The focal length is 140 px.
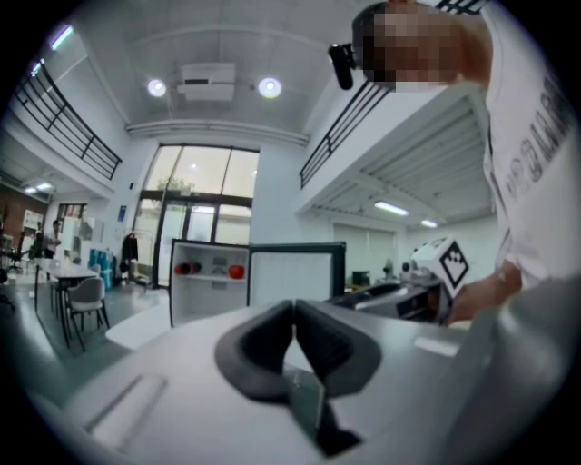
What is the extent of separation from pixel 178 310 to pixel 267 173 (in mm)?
3649

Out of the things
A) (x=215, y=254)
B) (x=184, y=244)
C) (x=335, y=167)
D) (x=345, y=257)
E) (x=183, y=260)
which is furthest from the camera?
(x=335, y=167)

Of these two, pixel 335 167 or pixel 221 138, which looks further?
pixel 221 138

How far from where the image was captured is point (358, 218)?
414.1 cm

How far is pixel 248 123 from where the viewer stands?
3190 millimetres

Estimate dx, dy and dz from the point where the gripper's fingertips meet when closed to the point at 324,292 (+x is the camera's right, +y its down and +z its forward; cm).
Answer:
(8.9, 12.6, 27.1)

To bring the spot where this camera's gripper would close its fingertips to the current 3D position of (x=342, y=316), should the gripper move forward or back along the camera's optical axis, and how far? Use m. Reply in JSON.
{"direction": "back", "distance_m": 0.039}

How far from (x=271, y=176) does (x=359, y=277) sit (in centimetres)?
381.8

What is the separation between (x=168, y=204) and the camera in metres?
2.974

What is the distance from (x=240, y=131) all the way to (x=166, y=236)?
3584 millimetres

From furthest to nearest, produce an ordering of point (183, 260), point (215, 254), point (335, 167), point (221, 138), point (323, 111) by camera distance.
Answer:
point (221, 138) → point (323, 111) → point (335, 167) → point (215, 254) → point (183, 260)

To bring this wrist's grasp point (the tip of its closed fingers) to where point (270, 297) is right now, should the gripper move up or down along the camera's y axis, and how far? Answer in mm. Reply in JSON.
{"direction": "down", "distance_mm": 195}

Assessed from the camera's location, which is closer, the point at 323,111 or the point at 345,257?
the point at 345,257

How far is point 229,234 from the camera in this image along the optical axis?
3389 millimetres

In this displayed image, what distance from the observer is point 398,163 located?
5.389 feet

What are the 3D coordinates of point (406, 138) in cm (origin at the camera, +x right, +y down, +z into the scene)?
(139.7, -115.1, 117.8)

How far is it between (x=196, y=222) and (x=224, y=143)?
2558mm

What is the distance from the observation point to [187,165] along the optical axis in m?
3.227

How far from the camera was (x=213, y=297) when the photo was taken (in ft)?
2.373

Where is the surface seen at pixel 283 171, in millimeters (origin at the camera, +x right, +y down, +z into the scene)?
(-226, -1752, 3698)

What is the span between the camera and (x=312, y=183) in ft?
9.497

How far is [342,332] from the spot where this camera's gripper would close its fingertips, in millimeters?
56

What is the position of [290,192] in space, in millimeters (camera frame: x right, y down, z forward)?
(-18, -1086, 3656)

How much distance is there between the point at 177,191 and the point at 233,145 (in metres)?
2.165

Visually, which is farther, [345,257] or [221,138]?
[221,138]

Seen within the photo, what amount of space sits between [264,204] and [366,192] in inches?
94.82

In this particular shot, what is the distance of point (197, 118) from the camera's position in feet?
8.976
